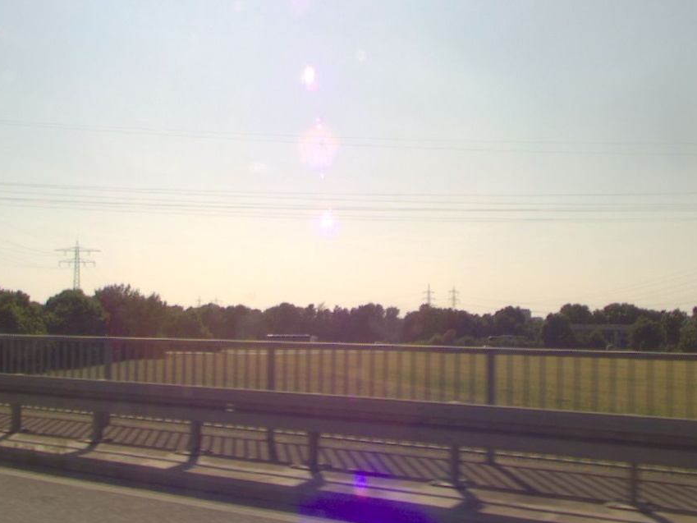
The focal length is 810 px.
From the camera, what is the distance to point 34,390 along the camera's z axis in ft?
27.5

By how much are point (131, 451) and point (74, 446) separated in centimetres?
64

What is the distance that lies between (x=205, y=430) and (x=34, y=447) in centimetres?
159

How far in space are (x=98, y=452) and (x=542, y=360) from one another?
13.9ft

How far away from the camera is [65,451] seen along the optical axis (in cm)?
732

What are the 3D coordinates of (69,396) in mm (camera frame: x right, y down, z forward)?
(-2821, 1315, 8053)

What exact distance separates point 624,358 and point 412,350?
189cm

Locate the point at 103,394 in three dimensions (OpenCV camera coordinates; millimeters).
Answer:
(-2396, 1252, 7800)

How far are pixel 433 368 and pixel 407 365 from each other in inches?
11.5

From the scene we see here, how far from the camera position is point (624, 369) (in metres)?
6.55

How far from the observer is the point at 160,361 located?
913 cm

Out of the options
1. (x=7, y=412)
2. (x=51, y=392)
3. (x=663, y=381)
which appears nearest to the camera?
(x=663, y=381)

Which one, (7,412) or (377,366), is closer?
(377,366)

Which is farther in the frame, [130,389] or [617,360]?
[130,389]

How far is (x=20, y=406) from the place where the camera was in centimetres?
895

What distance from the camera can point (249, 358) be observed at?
27.4ft

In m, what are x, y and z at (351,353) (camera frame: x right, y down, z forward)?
(0.04, 0.88, 7.87)

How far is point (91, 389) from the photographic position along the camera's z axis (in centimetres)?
783

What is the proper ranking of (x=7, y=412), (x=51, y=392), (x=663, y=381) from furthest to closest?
(x=7, y=412) → (x=51, y=392) → (x=663, y=381)

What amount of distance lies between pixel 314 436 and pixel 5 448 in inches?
126

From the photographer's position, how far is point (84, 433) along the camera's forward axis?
28.6 ft

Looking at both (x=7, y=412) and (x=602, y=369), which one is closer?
(x=602, y=369)

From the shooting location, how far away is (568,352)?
6824mm
